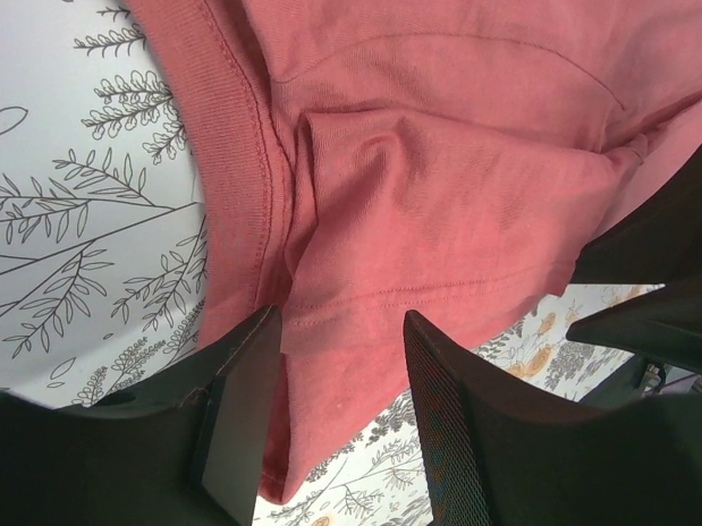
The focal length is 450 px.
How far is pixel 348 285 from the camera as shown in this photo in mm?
169

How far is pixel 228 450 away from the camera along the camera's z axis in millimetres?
85

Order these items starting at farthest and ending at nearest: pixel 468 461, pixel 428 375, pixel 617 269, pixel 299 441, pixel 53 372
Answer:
pixel 617 269, pixel 299 441, pixel 53 372, pixel 428 375, pixel 468 461

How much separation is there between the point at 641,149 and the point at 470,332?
0.518ft

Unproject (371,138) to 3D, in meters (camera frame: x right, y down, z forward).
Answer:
(0.007, -0.044, 0.159)

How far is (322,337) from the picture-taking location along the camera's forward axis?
170 mm

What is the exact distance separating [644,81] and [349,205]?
23.2 cm

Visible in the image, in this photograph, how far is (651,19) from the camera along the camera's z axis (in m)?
0.26

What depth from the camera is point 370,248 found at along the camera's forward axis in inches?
6.70

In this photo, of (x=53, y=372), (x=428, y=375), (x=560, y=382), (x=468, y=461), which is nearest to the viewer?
(x=468, y=461)

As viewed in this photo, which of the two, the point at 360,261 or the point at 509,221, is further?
the point at 509,221

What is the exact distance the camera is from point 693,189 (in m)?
0.24

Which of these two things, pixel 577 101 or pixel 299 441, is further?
pixel 577 101

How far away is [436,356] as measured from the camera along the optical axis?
9.8cm

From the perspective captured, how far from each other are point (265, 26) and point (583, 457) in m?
0.12

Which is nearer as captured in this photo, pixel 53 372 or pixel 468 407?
pixel 468 407

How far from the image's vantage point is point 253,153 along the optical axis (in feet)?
0.47

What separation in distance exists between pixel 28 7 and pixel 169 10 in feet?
0.10

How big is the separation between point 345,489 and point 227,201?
0.668 feet

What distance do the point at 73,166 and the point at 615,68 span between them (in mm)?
269

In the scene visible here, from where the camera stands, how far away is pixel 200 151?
0.13 m

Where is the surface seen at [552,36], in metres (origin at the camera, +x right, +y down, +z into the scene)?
(0.090, -0.101, 0.199)

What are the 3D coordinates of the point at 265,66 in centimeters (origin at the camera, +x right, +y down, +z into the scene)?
(-2.6, -5.9, 13.3)
